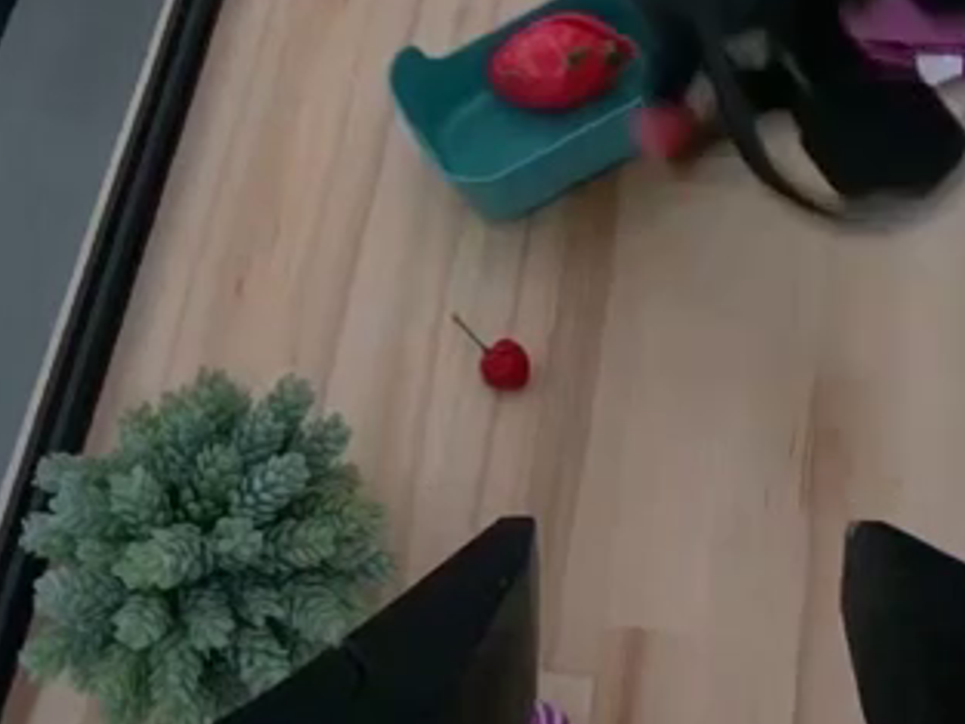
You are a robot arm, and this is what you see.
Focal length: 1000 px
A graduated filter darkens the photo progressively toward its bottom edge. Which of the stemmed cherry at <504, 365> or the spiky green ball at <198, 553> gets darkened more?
the spiky green ball
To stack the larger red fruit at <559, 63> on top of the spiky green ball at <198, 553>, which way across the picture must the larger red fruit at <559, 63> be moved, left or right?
left
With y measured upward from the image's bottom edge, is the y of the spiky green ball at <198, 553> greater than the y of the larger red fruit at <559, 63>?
no
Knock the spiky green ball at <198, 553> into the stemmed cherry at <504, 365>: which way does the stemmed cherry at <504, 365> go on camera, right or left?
right
